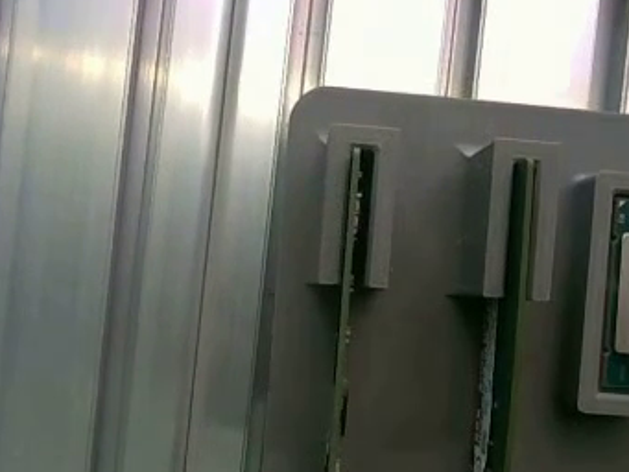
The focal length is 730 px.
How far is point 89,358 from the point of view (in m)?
0.184

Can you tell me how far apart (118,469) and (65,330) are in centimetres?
3.8

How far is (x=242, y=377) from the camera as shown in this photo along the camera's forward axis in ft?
0.609

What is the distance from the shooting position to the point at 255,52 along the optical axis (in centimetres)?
19.3

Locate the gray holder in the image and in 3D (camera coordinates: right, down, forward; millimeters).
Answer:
[415, 458], at (25, 56, 178)

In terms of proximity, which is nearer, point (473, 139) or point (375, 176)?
point (375, 176)

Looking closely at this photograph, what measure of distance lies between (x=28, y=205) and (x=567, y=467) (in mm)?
152

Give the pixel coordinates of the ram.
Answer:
(345,332)

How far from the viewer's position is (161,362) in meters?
0.185

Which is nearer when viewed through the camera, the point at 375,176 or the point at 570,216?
the point at 375,176

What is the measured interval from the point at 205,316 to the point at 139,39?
74 millimetres

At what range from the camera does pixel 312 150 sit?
0.184 m

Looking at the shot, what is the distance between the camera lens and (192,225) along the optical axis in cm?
18.8

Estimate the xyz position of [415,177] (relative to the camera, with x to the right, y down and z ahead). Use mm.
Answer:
(25, -14, 184)

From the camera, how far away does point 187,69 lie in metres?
0.191

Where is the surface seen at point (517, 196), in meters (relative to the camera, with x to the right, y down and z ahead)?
(0.045, -0.009, 0.163)

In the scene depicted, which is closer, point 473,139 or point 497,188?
point 497,188

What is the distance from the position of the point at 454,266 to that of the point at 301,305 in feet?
0.130

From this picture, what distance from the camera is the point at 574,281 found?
0.180 m
